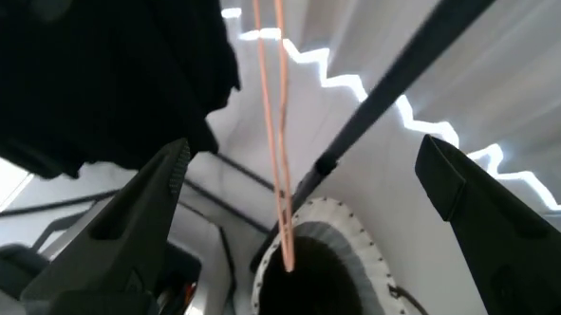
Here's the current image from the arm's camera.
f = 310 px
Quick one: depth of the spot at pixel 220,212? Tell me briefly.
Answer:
The spot at pixel 220,212 sits 43.8in from the camera.
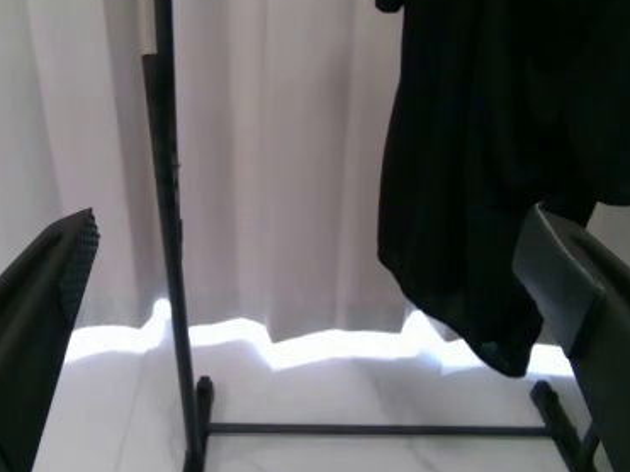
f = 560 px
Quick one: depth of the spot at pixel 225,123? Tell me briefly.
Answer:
The spot at pixel 225,123 sits 43.7in from the camera.
